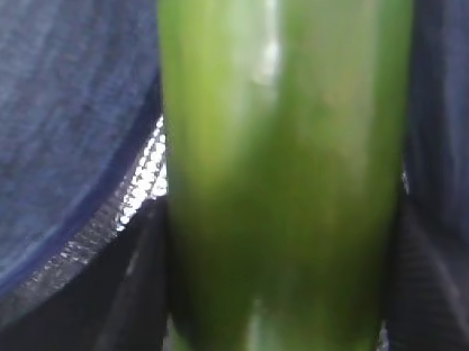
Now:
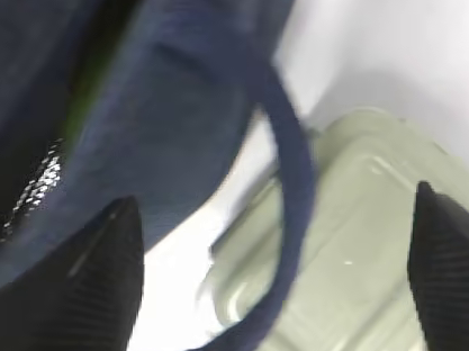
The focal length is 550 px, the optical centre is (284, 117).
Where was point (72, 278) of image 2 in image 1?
on the gripper
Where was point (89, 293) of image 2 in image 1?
on the gripper
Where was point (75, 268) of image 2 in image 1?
on the gripper
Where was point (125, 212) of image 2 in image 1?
on the gripper
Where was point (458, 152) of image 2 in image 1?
out of view
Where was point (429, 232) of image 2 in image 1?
on the gripper
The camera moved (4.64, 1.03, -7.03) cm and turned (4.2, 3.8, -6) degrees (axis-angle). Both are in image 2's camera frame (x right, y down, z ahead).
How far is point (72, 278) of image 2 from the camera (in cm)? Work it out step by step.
Same point in image 1: it moves with the camera, so can't triangulate
Estimated depth ≈ 8.4 cm
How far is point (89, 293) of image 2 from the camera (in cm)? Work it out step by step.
Same point in image 1: it moves with the camera, so can't triangulate
Estimated depth ≈ 8.8 cm
